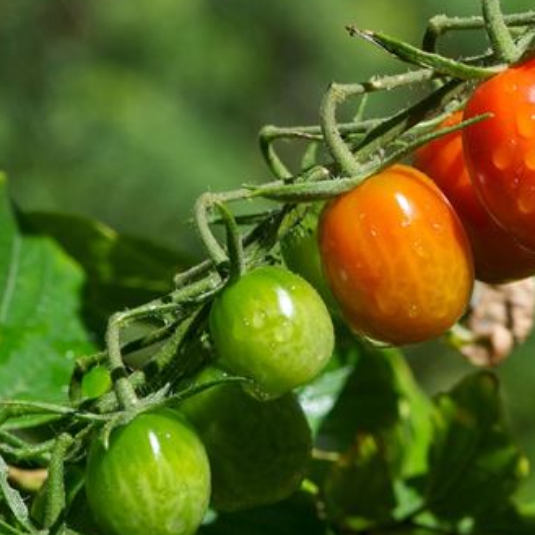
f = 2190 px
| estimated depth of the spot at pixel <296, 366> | 39.0 cm. |
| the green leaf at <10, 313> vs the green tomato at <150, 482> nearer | The green tomato. |
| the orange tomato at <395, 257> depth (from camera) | 39.4 cm. |
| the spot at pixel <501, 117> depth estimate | 39.0 cm. |
